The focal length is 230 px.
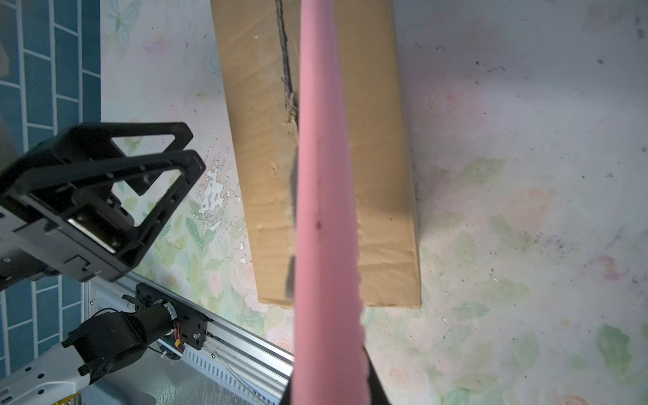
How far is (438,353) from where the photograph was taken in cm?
31.1

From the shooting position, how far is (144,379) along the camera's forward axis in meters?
0.551

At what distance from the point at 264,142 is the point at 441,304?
287 mm

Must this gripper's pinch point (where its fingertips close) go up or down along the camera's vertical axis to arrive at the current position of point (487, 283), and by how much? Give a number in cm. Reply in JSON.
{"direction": "down", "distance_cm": 3.1}

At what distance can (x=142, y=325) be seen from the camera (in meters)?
0.420

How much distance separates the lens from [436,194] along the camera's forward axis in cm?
29.0

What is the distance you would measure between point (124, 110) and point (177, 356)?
0.499 metres

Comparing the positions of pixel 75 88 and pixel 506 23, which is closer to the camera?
pixel 506 23

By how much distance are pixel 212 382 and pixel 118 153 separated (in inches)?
18.35

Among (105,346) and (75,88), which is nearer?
(105,346)

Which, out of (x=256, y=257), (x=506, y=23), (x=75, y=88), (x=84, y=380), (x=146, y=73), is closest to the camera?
(x=256, y=257)

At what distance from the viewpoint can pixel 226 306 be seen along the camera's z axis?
0.433 metres

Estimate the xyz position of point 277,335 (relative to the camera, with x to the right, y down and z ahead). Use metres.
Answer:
(-0.091, 0.202, 0.400)

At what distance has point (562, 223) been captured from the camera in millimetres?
251

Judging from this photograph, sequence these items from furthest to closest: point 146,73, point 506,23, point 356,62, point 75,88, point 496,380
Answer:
point 75,88, point 146,73, point 496,380, point 506,23, point 356,62

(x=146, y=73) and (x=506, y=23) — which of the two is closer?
(x=506, y=23)

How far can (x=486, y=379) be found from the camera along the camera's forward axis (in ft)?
0.964

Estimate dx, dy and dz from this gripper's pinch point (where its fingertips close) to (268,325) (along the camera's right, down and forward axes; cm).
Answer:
(-10.8, 13.8, 31.1)

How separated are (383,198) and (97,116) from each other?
0.723 meters

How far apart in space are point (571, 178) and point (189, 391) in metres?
0.739

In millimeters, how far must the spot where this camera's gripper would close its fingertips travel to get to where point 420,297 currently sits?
80

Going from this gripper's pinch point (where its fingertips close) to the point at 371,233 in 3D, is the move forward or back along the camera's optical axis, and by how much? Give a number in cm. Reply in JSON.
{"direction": "forward", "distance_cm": 5.7}

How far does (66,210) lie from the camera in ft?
0.392

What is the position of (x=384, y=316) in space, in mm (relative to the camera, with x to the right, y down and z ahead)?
(80, 141, 330)

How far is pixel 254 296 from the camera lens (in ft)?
1.338

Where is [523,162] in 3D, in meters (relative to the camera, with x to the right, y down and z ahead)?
(0.218, -0.053, 0.256)

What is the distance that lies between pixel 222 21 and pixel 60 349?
47.5 centimetres
